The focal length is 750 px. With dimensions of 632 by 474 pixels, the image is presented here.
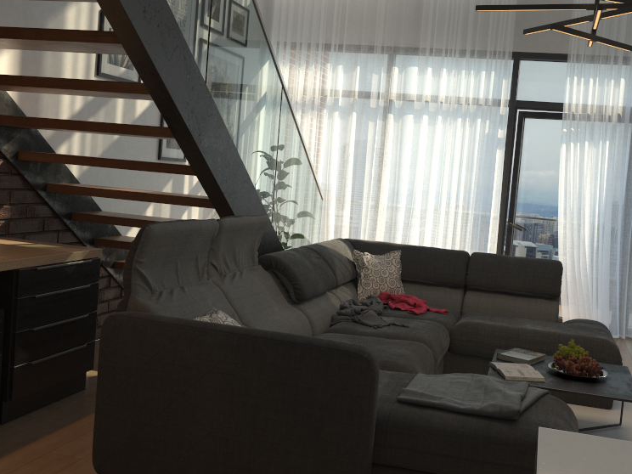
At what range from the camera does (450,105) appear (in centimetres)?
679

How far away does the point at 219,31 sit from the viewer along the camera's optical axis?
3.74 metres

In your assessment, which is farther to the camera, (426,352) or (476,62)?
(476,62)

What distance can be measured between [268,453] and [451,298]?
276cm

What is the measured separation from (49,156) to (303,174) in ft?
5.67

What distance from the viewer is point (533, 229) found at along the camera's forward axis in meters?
7.07

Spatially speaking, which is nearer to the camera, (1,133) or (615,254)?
(1,133)

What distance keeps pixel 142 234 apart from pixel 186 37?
3.37 ft

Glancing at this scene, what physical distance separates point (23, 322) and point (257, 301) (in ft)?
3.50

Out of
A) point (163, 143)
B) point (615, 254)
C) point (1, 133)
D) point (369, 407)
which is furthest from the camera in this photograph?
point (615, 254)

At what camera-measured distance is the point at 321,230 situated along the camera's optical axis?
7215 mm

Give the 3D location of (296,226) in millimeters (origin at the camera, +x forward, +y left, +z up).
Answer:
(5189, 129, 73)

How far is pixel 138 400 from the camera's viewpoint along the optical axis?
2.82m

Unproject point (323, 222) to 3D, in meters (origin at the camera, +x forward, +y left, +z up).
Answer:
(7.21, -0.07, 0.14)

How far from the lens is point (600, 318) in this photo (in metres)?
6.38

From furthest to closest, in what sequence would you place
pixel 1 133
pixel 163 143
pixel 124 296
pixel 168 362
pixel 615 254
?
1. pixel 615 254
2. pixel 163 143
3. pixel 1 133
4. pixel 124 296
5. pixel 168 362

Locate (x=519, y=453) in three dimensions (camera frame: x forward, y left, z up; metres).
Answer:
(2.53, -0.69, -0.73)

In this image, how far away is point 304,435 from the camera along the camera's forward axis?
2.63 metres

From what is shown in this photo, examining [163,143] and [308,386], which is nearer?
[308,386]

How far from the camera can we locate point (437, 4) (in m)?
6.90

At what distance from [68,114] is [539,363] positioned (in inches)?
120

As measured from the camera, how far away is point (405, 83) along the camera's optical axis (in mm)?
7015

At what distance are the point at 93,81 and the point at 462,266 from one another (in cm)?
287
